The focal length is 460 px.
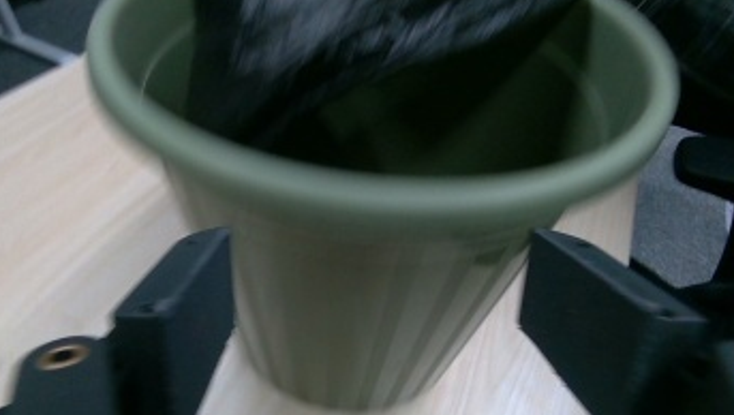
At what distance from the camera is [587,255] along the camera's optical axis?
0.09 m

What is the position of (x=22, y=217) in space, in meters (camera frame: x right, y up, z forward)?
(-0.272, -0.007, 0.346)

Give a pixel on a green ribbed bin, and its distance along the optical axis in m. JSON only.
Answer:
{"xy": [388, 291], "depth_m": 0.158}

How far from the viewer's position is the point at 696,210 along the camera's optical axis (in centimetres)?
137.3

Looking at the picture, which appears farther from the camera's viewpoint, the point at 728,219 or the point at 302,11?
the point at 728,219

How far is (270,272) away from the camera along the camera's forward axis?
16.3cm

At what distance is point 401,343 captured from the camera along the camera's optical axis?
194 mm

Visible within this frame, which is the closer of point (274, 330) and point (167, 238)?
point (274, 330)

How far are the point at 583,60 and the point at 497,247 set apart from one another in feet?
0.39

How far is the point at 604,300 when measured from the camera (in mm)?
76

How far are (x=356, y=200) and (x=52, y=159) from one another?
1.295 ft

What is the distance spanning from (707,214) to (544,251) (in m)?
1.57

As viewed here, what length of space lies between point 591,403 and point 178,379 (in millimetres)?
67

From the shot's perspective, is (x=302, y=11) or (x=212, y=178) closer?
(x=212, y=178)

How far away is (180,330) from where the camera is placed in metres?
0.07

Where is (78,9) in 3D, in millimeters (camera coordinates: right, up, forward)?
(-1298, 890, 2017)

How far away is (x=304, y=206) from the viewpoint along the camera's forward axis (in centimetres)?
11.8

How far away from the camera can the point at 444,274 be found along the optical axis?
0.15m
